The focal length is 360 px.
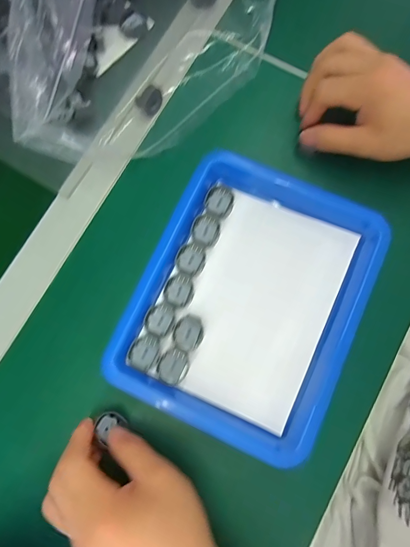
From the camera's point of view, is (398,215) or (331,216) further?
(398,215)

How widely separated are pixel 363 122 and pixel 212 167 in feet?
0.423

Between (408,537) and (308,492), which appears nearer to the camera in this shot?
(408,537)

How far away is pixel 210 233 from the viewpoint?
0.315 meters

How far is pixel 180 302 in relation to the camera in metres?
0.305

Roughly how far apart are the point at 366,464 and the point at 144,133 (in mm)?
392

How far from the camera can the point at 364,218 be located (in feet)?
0.997

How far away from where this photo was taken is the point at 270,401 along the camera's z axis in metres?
0.300

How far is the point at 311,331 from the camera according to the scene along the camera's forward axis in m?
0.322

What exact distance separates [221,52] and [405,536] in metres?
0.445

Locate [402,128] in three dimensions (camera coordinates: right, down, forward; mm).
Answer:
(155, -114, 280)

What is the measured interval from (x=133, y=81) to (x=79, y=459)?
1.182ft

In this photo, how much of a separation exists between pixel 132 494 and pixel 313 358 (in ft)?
0.593

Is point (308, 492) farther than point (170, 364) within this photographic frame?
Yes

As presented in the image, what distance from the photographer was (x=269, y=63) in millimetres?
358

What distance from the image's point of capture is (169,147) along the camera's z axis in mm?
340

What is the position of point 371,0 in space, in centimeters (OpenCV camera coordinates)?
(34.8, -57.1, 74.6)

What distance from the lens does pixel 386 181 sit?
36.5 cm

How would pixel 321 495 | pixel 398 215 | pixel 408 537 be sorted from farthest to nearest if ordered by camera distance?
pixel 398 215 > pixel 321 495 > pixel 408 537

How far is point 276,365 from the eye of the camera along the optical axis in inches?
12.38

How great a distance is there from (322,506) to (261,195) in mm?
288

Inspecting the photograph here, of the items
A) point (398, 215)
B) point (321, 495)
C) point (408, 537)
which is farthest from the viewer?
point (398, 215)

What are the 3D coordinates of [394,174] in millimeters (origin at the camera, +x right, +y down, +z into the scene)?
(192, -100, 361)
